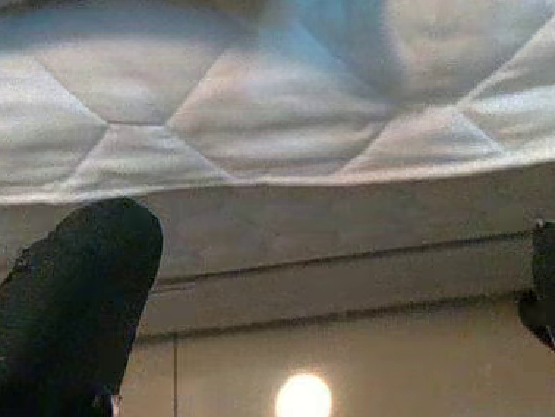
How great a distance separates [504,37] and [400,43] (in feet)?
0.199

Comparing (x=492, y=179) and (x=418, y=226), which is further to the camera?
(x=418, y=226)

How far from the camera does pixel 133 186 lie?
42.8 cm

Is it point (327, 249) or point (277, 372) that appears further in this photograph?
point (277, 372)

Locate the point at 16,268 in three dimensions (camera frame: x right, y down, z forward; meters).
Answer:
(-0.033, 0.008, 0.076)

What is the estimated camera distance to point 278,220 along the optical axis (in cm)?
49.8

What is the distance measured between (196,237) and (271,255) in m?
0.087

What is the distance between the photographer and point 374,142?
0.391 metres

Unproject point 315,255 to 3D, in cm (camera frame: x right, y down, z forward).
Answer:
(3.7, 4.7, 58.9)

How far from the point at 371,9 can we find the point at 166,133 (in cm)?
15.3

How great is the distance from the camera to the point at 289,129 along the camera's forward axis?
38.6 cm

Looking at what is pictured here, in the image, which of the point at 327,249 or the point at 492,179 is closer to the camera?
the point at 492,179

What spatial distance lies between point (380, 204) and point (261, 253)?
15.5 cm

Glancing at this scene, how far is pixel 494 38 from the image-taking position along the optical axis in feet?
1.137

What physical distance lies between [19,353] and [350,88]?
1.071ft

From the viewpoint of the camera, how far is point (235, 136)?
39.2 centimetres

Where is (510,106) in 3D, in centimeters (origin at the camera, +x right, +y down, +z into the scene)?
(14.5, -6.3, 36.7)

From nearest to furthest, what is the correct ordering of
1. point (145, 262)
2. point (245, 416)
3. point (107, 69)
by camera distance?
point (145, 262)
point (107, 69)
point (245, 416)

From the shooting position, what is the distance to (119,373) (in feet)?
0.279

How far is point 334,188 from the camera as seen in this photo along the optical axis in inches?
17.22

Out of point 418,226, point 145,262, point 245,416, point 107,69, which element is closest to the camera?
point 145,262

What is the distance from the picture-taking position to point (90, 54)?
375 millimetres

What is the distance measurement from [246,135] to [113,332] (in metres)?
0.316
